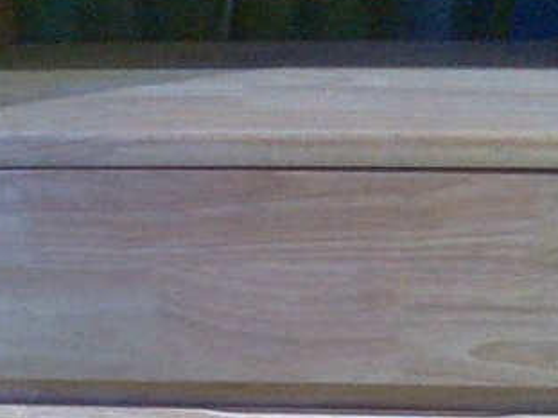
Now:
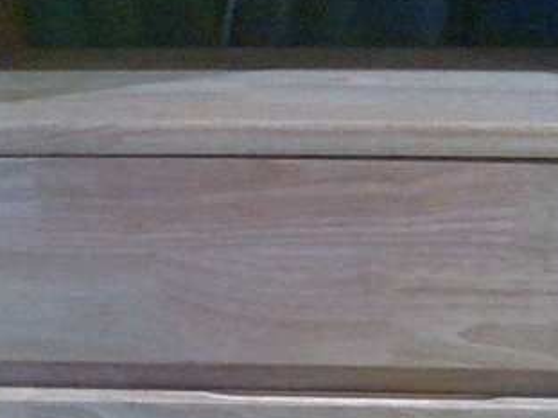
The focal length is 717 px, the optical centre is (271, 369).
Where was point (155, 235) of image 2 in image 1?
[150, 251]
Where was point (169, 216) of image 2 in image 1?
[164, 230]
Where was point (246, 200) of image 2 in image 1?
[246, 213]
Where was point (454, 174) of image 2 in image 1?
[467, 186]
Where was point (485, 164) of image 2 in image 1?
[500, 175]
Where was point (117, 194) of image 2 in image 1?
[109, 208]
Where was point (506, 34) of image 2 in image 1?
[517, 26]
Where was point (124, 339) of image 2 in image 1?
[119, 357]
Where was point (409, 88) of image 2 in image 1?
[418, 90]
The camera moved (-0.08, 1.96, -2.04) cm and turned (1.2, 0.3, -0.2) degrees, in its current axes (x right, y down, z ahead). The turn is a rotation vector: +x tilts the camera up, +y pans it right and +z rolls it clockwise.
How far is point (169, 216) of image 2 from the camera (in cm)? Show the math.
In image 1: (164, 230)
Lens distortion: small
With the camera's turn undone = (164, 230) rotated by (-1.2, -0.3, 0.2) degrees = (161, 245)
Disparity in y = 245 − 216 = 29 px
Pixels from centre = 245 − 369 = -124 px
Depth = (focal length × move down − pixels from centre × move ahead) ÷ disparity = (717 × 1.96 − (-124) × (-2.04)) ÷ 29 = (1405.32 − 252.96) ÷ 29 = 1152.36 ÷ 29 = 39.7 cm
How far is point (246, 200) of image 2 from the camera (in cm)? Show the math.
In image 1: (246, 213)
Lens distortion: small
With the camera's turn undone = (246, 213) rotated by (-1.2, -0.3, 0.2) degrees = (243, 229)
Disparity in y = 229 − 200 = 29 px
Pixels from centre = 229 − 369 = -140 px
Depth = (focal length × move down − pixels from centre × move ahead) ÷ disparity = (717 × 1.96 − (-140) × (-2.04)) ÷ 29 = (1405.32 − 285.6) ÷ 29 = 1119.72 ÷ 29 = 38.6 cm
